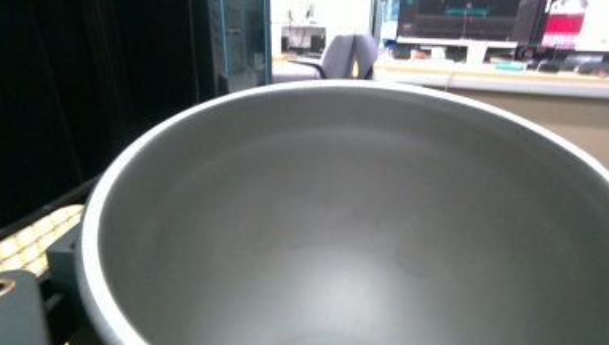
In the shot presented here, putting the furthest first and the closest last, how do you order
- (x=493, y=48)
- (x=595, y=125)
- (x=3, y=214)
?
(x=493, y=48) > (x=595, y=125) > (x=3, y=214)

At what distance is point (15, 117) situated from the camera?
3.554ft

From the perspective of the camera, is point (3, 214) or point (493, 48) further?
point (493, 48)

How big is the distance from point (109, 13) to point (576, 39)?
75.24 inches

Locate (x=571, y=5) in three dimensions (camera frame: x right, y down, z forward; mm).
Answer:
(1151, -720, 1477)

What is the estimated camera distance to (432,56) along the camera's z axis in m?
1.535

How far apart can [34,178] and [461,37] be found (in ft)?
6.093

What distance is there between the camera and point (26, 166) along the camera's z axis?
1140mm

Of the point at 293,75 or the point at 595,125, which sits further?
the point at 293,75

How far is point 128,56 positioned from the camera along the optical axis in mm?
1317

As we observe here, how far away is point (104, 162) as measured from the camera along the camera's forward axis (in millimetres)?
1439

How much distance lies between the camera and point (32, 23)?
3.545ft

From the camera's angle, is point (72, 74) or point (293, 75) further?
point (293, 75)

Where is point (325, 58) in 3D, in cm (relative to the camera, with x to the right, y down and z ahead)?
(19.7, -107.6, 324.6)

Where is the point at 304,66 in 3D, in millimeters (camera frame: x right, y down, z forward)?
(1, -1000, 3248)

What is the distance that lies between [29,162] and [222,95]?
2.305 feet

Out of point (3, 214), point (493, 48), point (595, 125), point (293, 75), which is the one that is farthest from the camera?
point (293, 75)

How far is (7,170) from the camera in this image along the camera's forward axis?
1.087 metres

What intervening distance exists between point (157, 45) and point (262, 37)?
646mm

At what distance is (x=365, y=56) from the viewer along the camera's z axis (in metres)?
3.461

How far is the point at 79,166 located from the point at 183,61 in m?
0.571

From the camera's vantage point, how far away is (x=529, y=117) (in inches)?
51.75

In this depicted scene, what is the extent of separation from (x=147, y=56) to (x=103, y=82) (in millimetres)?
200
